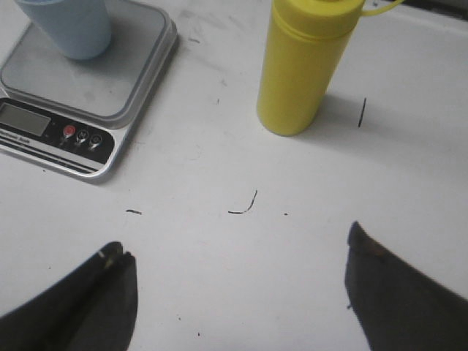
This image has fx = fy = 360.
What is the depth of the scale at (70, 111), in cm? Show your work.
Physical size ≈ 14.6 cm
Edges: (16, 45), (140, 110)
Apparent size = √((140 - 16)² + (110 - 45)²) = 140 px
Depth = focal length × physical size / apparent size = 360 × 14.6 / 140 = 37.5 cm
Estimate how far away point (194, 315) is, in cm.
31.4
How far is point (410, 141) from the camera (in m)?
0.38
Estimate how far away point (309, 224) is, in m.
0.35
